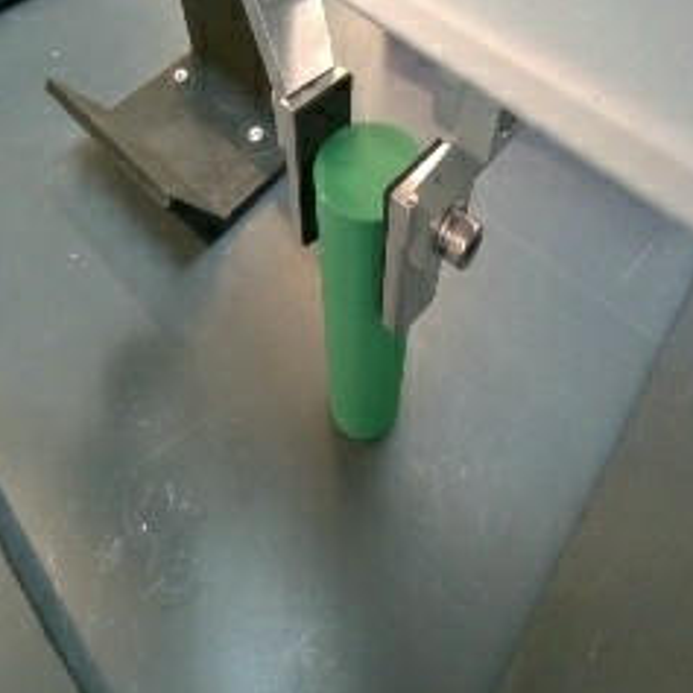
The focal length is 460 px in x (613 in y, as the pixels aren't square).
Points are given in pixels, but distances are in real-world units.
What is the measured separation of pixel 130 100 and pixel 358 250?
0.25 m

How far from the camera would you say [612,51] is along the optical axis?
6.1 cm

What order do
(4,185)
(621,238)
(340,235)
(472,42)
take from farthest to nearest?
(4,185), (621,238), (340,235), (472,42)

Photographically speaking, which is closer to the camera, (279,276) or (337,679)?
(337,679)

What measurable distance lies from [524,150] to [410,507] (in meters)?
0.19

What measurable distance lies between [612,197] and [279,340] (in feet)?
0.66

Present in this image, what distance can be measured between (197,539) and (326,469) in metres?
0.06

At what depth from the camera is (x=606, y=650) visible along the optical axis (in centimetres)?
14.1

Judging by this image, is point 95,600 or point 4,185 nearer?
point 95,600

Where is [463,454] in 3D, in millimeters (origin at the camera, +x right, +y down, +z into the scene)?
(51, 35, 199)

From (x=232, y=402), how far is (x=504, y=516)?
0.409ft

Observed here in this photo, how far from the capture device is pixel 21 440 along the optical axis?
0.672ft

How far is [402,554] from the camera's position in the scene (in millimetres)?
181

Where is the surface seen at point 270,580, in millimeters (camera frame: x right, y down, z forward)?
(-30, 69, 178)

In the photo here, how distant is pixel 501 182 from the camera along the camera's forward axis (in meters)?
0.27

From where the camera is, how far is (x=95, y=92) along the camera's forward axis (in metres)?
0.32

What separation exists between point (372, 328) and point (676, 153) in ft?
0.34

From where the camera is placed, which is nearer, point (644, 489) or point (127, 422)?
point (644, 489)

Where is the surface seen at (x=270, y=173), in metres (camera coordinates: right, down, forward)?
(-0.045, -0.076, 0.269)

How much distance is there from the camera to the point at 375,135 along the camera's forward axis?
137 millimetres

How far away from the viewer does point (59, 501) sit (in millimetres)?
192

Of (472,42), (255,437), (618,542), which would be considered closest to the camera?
(472,42)

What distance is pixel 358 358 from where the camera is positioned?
0.17m
